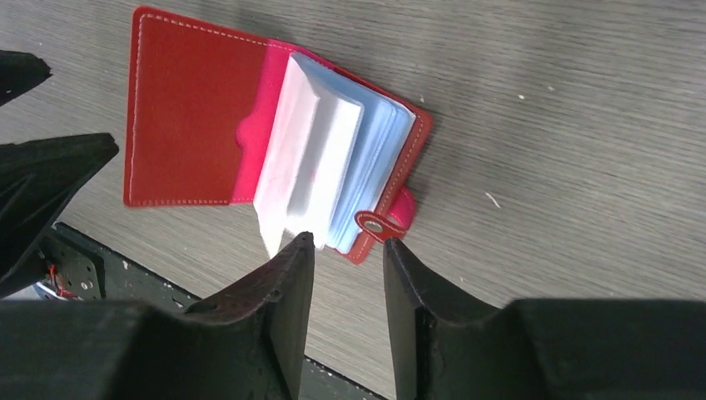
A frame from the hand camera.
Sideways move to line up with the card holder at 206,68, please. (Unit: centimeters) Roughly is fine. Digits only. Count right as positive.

-7

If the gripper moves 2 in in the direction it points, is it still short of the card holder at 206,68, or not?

Yes.

